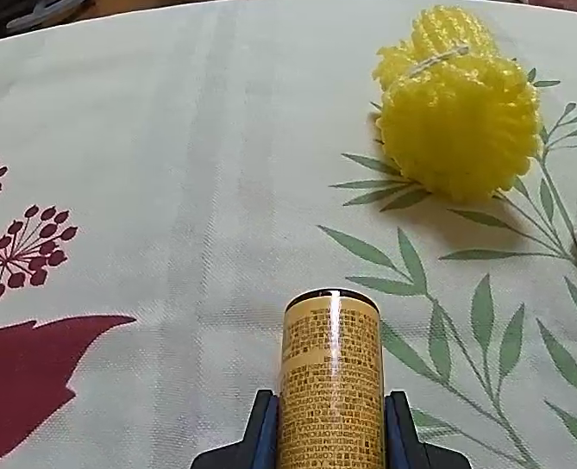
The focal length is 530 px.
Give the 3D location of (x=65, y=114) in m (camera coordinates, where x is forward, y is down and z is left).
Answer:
(0.235, -0.059, 0.107)

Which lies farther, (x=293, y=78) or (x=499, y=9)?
(x=499, y=9)

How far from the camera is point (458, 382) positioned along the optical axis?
0.13 metres

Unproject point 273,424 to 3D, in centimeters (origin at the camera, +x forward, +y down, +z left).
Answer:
(10.2, 3.8, 0.3)

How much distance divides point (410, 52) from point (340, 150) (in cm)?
4.7

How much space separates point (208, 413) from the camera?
129 mm

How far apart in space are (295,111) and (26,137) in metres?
0.12

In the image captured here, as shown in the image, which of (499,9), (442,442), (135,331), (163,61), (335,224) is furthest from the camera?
(499,9)

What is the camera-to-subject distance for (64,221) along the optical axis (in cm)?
18.2

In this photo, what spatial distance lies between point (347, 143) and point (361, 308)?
0.337 feet

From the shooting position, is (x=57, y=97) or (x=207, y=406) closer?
(x=207, y=406)

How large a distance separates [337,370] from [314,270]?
57mm

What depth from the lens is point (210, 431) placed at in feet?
0.41

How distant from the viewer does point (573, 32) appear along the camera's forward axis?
29.7 centimetres

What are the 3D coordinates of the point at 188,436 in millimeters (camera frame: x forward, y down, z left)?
(124, 49, 25)

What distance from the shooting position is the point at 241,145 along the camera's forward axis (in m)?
0.21

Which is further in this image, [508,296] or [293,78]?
[293,78]

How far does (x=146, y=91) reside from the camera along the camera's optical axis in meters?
0.24

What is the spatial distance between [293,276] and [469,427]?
0.07 meters

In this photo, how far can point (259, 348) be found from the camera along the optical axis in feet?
0.47

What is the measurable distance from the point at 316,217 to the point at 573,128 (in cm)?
13.3

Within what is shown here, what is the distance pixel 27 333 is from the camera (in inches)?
5.81

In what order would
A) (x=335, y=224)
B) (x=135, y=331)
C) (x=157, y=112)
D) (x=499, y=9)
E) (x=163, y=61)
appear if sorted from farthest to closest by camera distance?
(x=499, y=9) > (x=163, y=61) > (x=157, y=112) > (x=335, y=224) > (x=135, y=331)
